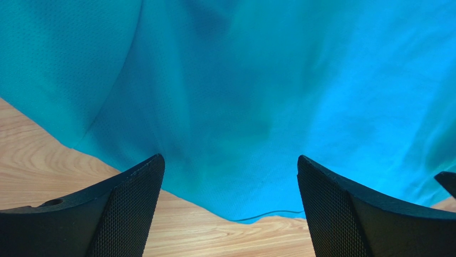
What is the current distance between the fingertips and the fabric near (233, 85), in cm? 4.9 cm.
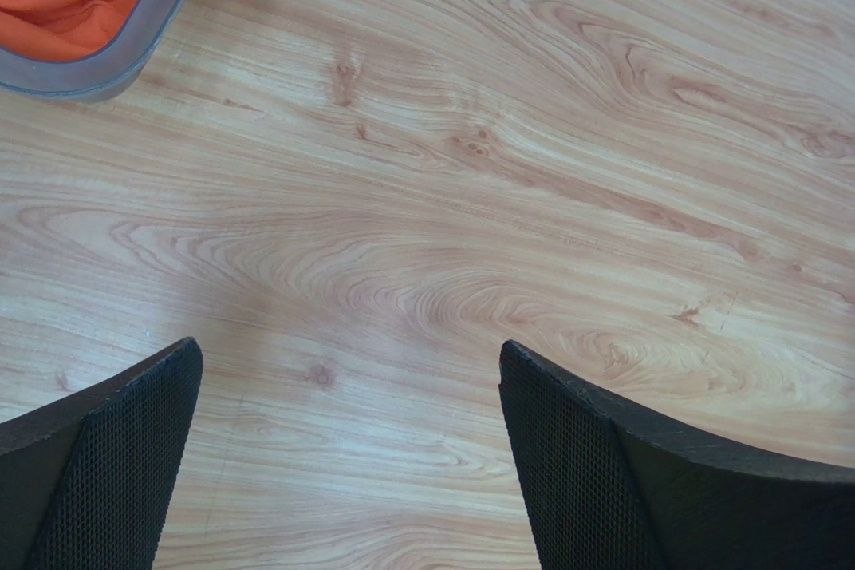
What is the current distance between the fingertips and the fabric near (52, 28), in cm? 21.2 cm.
